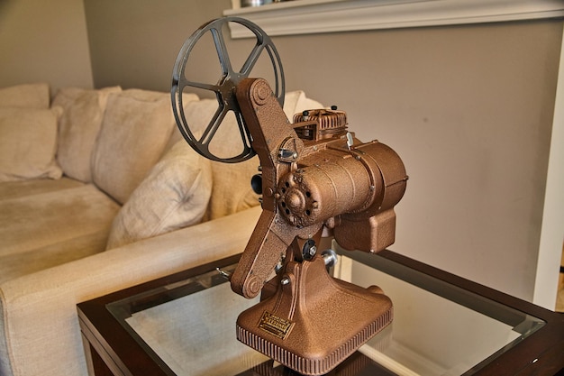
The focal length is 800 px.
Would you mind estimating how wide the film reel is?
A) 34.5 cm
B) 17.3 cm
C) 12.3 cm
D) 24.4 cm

B) 17.3 cm

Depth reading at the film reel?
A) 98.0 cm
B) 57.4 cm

A) 98.0 cm

